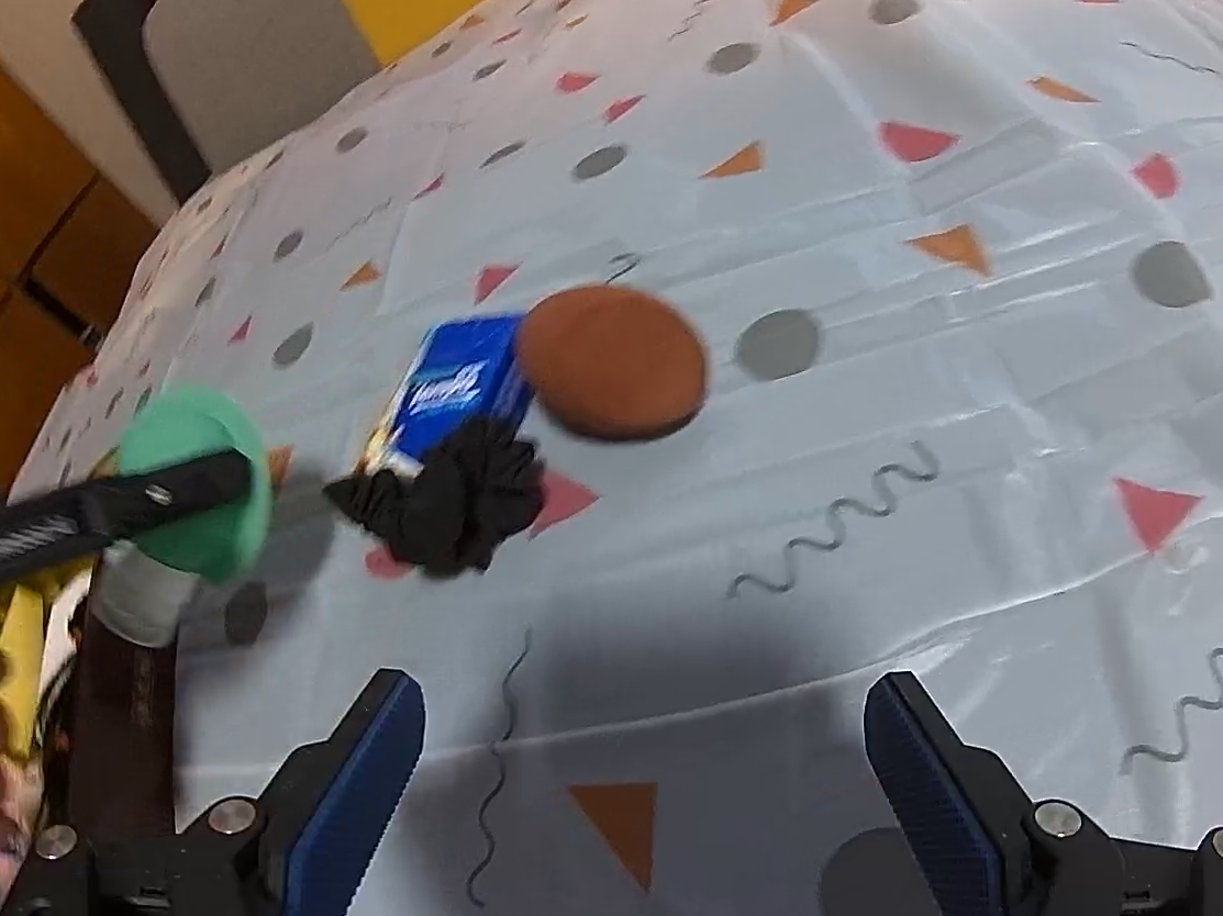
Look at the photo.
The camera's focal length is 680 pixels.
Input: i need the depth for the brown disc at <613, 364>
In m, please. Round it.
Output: Approximately 0.20 m.
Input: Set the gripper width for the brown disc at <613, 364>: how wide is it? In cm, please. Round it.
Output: I'd say 6 cm.
